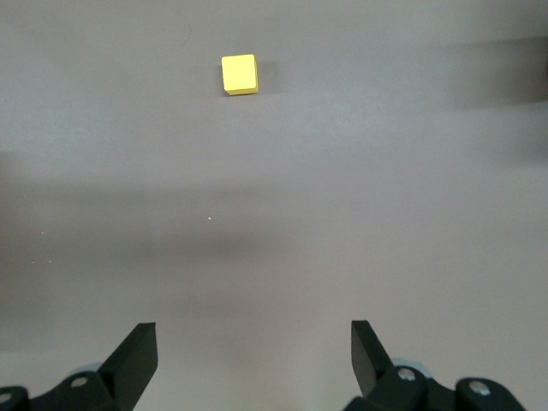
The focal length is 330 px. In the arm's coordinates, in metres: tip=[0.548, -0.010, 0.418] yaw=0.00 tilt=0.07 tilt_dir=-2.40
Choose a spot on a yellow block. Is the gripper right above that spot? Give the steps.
Yellow block: pixel (241, 79)
Spot straight below the gripper: (280, 201)
Gap right in the image ≈ -0.058 m
Gap up in the image ≈ 0.195 m
Image right, in the arm's axes = (cos(yaw), sin(yaw)) = (cos(0.00), sin(0.00)) = (1.000, 0.000)
Image up, in the arm's axes = (-sin(yaw), cos(yaw)) = (0.000, 1.000)
Move = gap right × image right + gap up × image up = -0.058 × (1.000, 0.000) + 0.195 × (0.000, 1.000) = (-0.058, 0.195) m
New position = tip + move = (0.548, -0.010) + (-0.058, 0.195) = (0.490, 0.185) m
Length of the move = √((-0.058)² + 0.195²) = 0.203 m
Lined up (within 0.02 m)? 0.203 ≥ 0.02, so no
